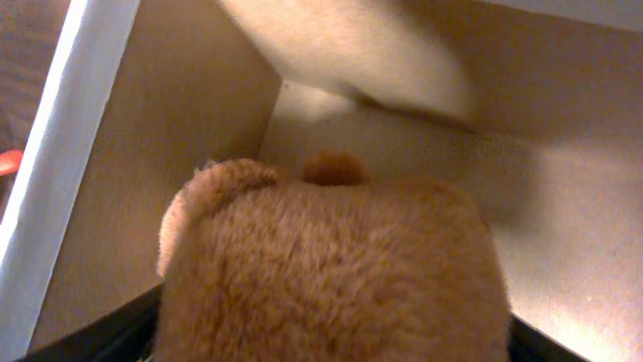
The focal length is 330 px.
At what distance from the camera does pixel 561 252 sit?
0.417 feet

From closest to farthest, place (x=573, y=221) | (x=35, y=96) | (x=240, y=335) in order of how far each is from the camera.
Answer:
(x=240, y=335), (x=573, y=221), (x=35, y=96)

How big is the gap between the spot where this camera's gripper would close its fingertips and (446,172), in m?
0.079

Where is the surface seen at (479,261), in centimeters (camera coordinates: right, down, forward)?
(3.1, 1.6, 6.2)

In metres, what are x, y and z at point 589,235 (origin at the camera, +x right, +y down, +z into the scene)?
(0.105, 0.022, 0.126)

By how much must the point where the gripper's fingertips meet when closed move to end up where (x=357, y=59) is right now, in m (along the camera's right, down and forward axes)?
(0.013, -0.074, 0.012)

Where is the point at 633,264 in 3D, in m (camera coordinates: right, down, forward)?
(0.119, 0.032, 0.122)

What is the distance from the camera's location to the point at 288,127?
15.2cm

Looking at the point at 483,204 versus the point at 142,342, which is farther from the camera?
the point at 483,204

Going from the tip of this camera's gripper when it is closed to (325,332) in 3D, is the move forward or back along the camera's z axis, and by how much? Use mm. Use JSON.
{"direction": "back", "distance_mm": 40}

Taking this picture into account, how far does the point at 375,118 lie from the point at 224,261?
0.347 feet

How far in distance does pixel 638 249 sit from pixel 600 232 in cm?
1.4

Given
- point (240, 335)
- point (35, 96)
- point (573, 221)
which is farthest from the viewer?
point (35, 96)

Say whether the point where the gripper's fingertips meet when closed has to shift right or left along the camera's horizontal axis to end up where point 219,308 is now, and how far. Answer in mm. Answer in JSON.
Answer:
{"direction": "left", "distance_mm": 17}

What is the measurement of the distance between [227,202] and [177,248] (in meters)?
0.013

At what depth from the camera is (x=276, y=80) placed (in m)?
0.146

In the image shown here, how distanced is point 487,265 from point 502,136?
3.46 inches

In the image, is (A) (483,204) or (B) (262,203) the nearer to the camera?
(B) (262,203)

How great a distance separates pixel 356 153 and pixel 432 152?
1.29 inches

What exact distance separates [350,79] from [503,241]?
9.0cm

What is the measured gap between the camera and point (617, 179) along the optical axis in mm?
125

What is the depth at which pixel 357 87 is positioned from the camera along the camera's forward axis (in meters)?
0.131

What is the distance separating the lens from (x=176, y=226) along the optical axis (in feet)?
0.220

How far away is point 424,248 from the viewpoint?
0.199 ft

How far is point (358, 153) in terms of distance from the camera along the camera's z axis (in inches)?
5.77

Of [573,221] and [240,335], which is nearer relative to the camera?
[240,335]

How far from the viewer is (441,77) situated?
0.331ft
